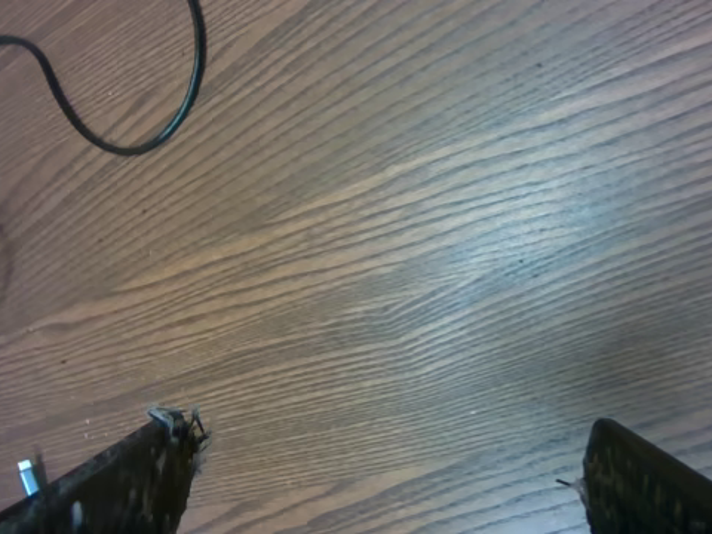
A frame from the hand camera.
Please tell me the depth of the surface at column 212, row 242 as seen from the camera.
about 322 millimetres
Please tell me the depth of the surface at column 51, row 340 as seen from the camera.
about 386 millimetres
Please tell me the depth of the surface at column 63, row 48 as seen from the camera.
about 377 millimetres
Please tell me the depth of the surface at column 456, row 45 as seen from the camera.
about 255 millimetres
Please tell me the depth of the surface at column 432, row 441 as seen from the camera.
about 263 millimetres
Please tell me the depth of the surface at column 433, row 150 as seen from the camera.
about 260 millimetres
